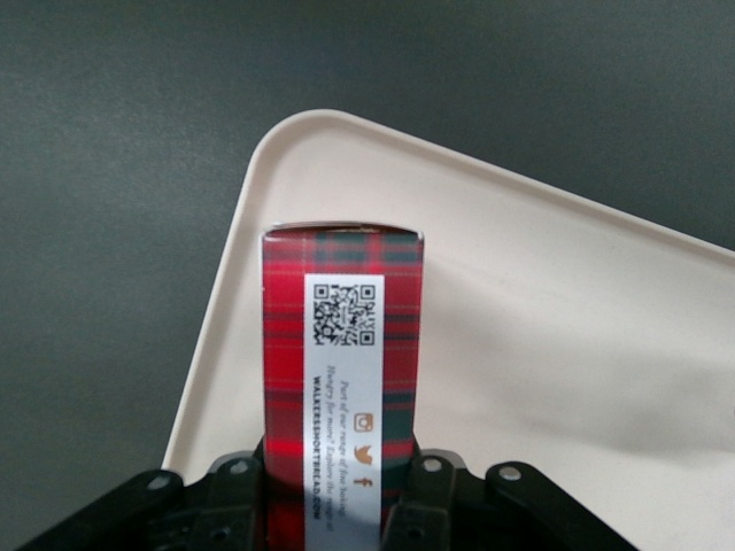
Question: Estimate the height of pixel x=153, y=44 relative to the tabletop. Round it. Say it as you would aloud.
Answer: Zero centimetres

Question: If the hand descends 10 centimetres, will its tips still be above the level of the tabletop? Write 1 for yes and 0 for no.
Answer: 0

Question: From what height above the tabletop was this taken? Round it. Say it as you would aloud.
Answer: Twenty-one centimetres

